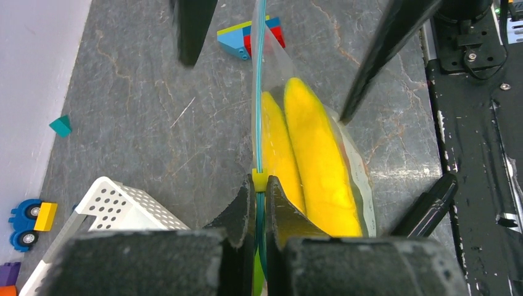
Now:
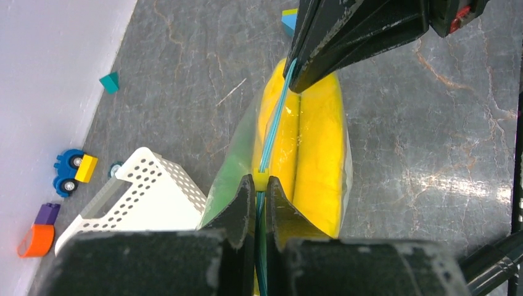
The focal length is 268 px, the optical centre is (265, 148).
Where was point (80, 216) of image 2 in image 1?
[42, 261]
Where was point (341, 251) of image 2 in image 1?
on the gripper
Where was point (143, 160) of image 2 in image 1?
[103, 190]
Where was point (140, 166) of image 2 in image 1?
[101, 197]
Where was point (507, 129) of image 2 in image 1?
[422, 96]
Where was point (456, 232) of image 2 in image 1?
[401, 193]
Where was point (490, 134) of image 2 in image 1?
[410, 103]
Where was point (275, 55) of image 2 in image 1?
[218, 72]
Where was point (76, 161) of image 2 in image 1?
[33, 211]
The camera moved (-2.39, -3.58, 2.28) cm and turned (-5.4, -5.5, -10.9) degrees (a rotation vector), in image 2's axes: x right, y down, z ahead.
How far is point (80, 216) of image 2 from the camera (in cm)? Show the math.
In image 1: (42, 261)
Lens distortion: small
Corrected for the turn = (42, 261) rotated by (5.4, 5.5, 10.9) degrees = (74, 189)
Parallax in y = 189 - 216 = -27 px
Pixels from centre = 189 - 148 = 41 px
Depth = (focal length * move down - pixels from centre * move ahead) / parallax = (268 * (-3.58) - 41 * 2.28) / (-27) = (-959.44 - 93.48) / (-27) = -1052.92 / (-27) = 39.0 cm
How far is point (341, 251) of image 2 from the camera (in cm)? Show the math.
In image 1: it moves with the camera, so can't triangulate
Depth by eye ≈ 3.2 cm
